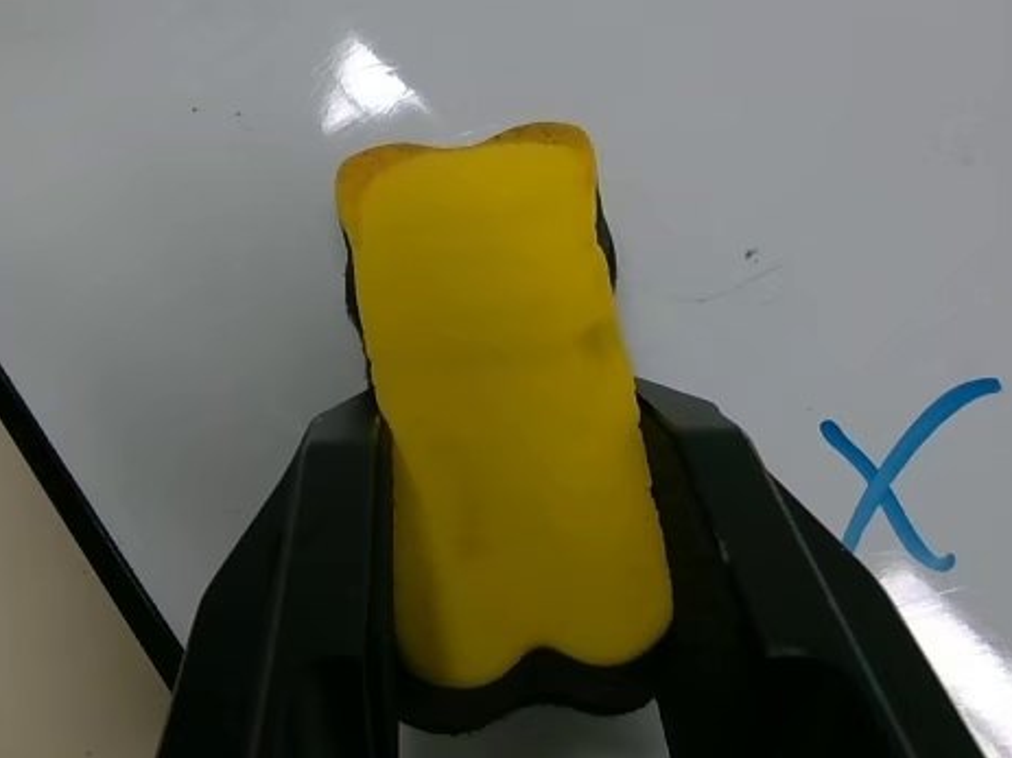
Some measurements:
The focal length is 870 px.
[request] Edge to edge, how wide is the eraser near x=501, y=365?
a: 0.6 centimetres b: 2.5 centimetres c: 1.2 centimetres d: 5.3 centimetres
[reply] b
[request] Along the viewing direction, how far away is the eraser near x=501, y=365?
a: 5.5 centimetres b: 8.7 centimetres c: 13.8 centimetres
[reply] b
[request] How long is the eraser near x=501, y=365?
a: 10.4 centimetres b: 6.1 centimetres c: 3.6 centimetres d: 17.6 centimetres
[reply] b
